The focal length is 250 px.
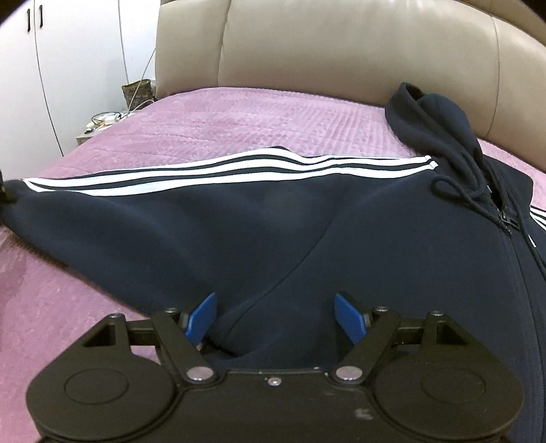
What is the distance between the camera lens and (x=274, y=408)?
0.04m

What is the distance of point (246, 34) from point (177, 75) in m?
0.25

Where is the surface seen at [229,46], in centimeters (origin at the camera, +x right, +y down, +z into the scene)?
(-12.1, -47.5, 49.6)

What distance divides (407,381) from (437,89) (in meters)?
0.60

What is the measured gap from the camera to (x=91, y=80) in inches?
30.06

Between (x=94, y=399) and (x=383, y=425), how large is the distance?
0.06 metres

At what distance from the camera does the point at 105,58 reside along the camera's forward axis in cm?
76.7

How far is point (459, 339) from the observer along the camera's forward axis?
6.6 cm

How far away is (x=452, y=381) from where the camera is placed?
0.146 feet

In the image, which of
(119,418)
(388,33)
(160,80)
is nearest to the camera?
(119,418)

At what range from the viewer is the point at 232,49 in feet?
1.65

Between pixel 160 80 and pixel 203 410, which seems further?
pixel 160 80

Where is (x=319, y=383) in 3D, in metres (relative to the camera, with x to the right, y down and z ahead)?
(0.010, 0.034, 0.052)

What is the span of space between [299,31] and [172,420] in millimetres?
634

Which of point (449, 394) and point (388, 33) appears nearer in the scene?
point (449, 394)

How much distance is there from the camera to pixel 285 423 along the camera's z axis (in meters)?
0.04

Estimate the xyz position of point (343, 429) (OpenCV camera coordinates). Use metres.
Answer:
(0.013, 0.037, 0.038)

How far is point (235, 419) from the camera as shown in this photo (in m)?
0.04

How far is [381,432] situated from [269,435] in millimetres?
22

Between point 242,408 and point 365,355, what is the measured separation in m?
0.04

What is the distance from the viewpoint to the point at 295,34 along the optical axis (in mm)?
436

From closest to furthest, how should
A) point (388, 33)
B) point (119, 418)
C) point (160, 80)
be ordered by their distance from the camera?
point (119, 418)
point (388, 33)
point (160, 80)

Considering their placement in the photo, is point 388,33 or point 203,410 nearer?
point 203,410
